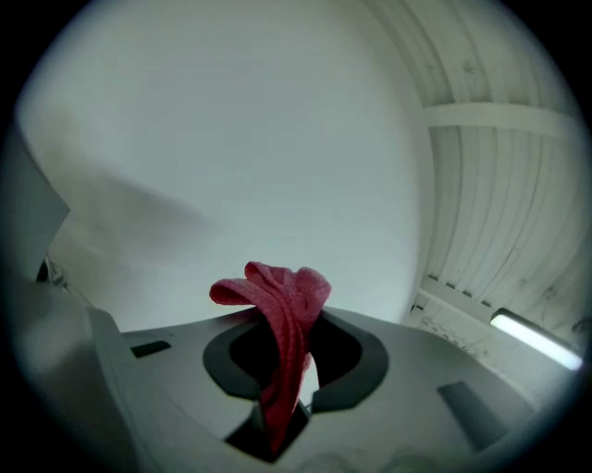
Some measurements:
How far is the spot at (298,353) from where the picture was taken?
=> about 0.086 metres
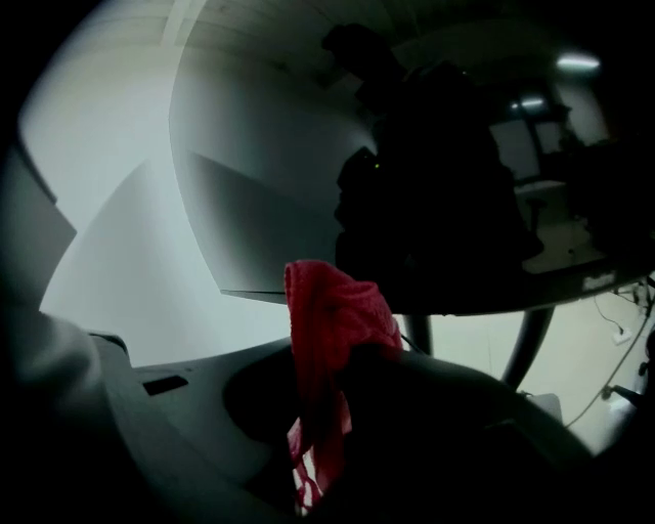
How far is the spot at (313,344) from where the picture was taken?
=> about 0.087 metres
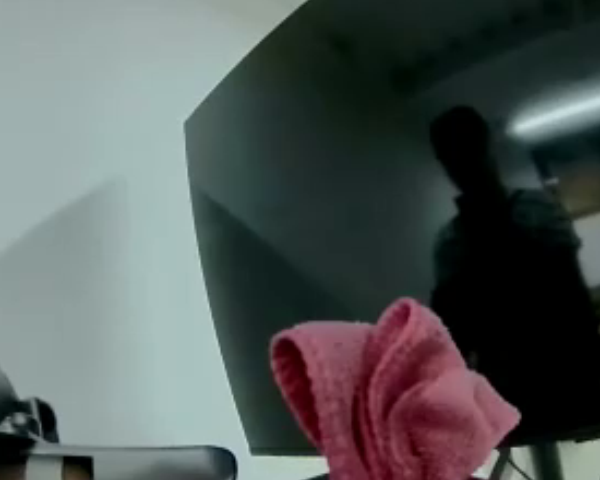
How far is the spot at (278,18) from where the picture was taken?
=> about 1.556 metres
